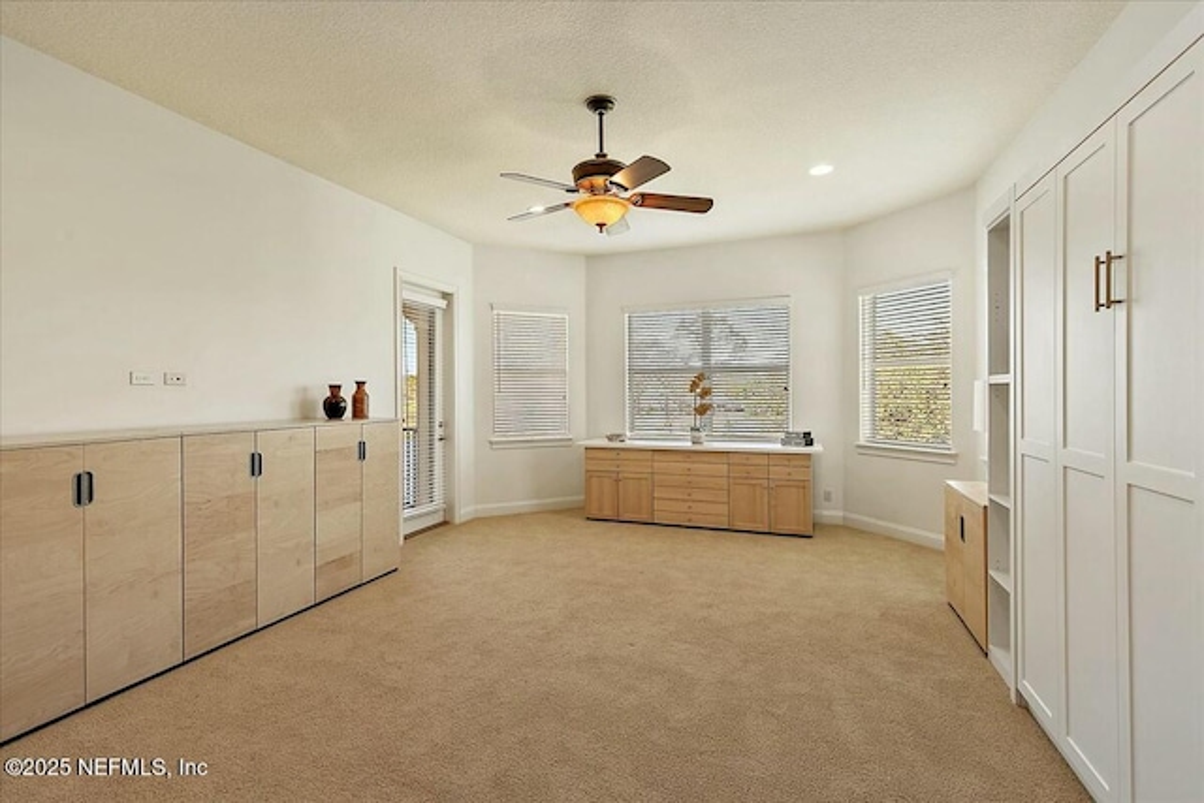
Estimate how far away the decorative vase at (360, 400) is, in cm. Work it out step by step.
Edge pixels: (360, 380), (360, 420)
True size ≈ 29.9 cm
Size in the image = 420 - 380 = 40 px
Focal length ≈ 600 px
Distance from the camera = focal length · true size / size in the image = 600 · 29.9 / 40 = 448.5 cm
